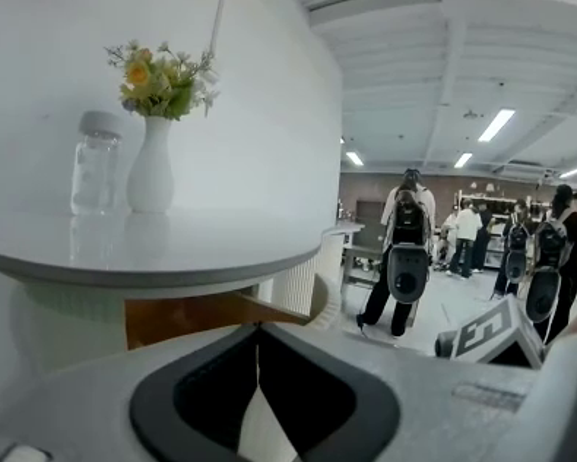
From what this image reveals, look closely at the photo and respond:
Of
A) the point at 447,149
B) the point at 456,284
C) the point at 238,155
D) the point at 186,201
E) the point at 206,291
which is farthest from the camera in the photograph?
the point at 447,149

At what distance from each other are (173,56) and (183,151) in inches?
14.54

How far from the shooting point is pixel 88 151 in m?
0.212

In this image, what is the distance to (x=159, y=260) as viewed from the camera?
0.357 ft

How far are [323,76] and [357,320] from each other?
8.276 feet

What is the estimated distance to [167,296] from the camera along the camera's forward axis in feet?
0.319

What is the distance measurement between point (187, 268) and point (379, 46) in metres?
2.909

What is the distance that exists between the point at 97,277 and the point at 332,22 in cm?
230.9

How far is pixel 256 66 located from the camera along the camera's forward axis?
1.009m

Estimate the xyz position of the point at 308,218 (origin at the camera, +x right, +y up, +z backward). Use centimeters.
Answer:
(17.1, 10.2, -182.6)

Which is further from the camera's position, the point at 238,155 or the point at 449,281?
the point at 449,281

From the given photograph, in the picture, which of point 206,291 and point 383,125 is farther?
point 383,125

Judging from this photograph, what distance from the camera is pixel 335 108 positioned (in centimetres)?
225.3

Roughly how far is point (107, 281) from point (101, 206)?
9.65 inches

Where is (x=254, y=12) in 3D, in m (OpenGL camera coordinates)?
(-0.156, 1.254, -0.917)

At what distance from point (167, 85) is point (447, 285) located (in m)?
4.753

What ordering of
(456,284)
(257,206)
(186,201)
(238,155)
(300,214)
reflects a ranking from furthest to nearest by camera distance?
1. (456,284)
2. (300,214)
3. (257,206)
4. (238,155)
5. (186,201)

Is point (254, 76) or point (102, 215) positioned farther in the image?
point (254, 76)

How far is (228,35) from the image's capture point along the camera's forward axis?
79.7 centimetres

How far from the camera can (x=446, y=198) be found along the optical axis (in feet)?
17.324

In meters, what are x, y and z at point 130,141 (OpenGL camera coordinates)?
(-0.483, 0.276, -0.544)

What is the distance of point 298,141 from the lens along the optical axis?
5.008 feet

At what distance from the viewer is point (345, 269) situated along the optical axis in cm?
261.1
